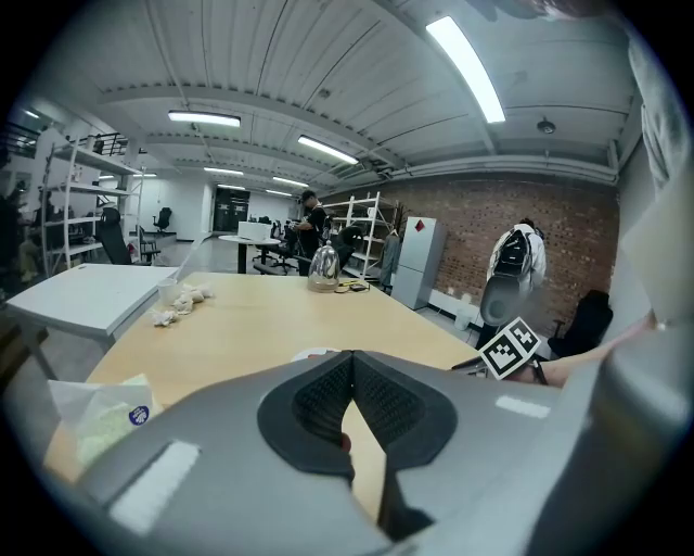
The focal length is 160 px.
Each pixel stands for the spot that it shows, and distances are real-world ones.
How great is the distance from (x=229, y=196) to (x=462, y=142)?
6.592 meters

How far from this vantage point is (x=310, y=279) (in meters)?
0.752

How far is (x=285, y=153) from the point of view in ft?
11.015

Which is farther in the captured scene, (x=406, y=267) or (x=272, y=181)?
(x=272, y=181)

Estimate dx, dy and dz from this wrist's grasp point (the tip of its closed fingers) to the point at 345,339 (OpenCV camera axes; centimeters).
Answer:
(-1.8, 13.1, 33.0)

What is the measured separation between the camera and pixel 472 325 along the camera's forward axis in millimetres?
2228

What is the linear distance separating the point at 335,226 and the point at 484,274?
3.934 metres

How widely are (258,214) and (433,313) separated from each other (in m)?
5.544

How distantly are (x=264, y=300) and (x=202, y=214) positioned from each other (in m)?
6.356

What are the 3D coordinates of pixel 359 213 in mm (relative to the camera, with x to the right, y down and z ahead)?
(275, -1602, 4197)

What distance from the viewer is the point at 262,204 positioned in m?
4.745

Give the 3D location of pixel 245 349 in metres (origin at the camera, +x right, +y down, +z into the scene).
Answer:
(-0.236, 0.172, 0.318)

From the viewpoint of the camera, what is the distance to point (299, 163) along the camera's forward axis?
3.631 meters

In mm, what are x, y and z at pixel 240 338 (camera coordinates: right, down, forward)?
(-269, 160, 345)

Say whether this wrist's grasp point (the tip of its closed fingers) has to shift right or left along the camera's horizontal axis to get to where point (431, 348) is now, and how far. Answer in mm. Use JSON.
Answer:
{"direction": "right", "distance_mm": 244}

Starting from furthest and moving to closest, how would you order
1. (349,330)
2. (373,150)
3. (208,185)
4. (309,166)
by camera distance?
1. (208,185)
2. (309,166)
3. (373,150)
4. (349,330)

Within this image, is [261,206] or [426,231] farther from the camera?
[261,206]

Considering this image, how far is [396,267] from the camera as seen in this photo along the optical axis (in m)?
2.994

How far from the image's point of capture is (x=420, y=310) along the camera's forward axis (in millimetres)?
2695

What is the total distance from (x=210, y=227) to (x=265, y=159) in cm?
335.3

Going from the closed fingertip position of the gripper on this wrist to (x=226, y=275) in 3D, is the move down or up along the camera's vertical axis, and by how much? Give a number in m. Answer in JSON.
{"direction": "up", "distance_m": 0.045}

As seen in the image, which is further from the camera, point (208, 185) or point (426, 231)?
point (208, 185)

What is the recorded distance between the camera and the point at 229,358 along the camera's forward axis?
0.907ft

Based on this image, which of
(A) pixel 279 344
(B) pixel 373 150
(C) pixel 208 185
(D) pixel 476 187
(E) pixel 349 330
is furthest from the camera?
(C) pixel 208 185

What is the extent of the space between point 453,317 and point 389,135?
3303 mm

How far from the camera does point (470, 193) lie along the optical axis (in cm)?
221.2

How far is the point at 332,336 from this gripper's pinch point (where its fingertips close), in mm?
360
